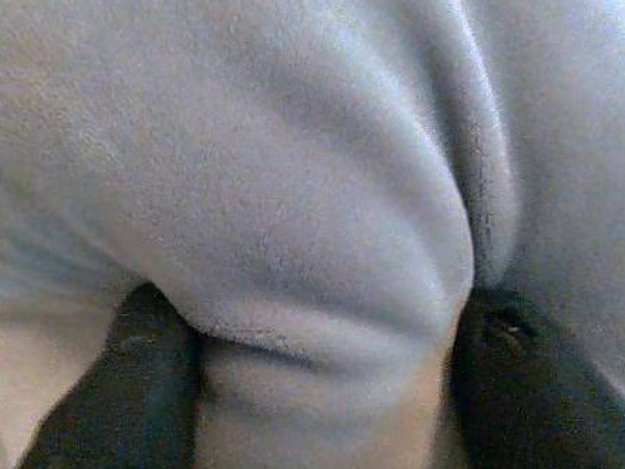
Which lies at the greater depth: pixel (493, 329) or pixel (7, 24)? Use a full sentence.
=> Of pixel (493, 329) and pixel (7, 24), the more distant from the viewpoint is pixel (493, 329).
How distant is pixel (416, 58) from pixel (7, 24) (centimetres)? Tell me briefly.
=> Straight-line distance, pixel (7, 24) to pixel (416, 58): 4.7 cm.
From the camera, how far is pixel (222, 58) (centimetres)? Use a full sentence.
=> In camera coordinates, pixel (222, 58) has a depth of 6.5 cm.
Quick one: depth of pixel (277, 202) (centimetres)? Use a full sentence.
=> From where the picture was taken, pixel (277, 202) is about 6.9 cm away.
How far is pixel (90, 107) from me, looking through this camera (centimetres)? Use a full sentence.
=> The estimated depth of pixel (90, 107) from the camera is 6.3 cm.
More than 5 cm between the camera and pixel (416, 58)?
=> Yes.
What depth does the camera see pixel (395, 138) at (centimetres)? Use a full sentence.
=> Seen from the camera, pixel (395, 138) lies at a depth of 7.3 cm.
